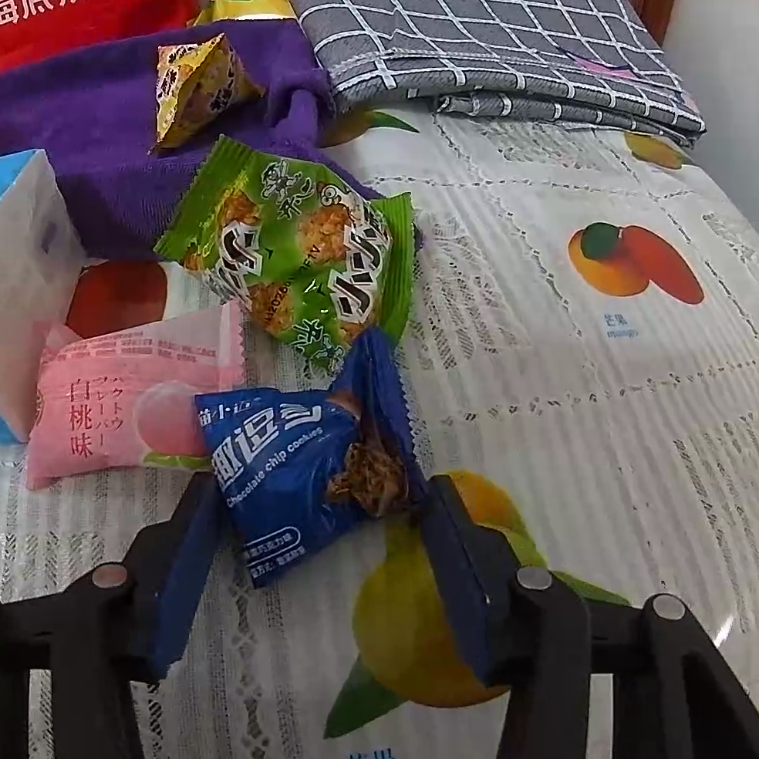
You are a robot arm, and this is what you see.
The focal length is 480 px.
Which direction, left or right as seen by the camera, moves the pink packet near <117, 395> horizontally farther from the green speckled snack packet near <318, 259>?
left
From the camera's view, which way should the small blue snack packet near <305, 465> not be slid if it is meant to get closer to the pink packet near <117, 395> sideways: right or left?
right
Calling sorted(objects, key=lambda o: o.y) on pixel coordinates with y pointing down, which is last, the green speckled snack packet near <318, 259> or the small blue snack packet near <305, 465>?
the small blue snack packet
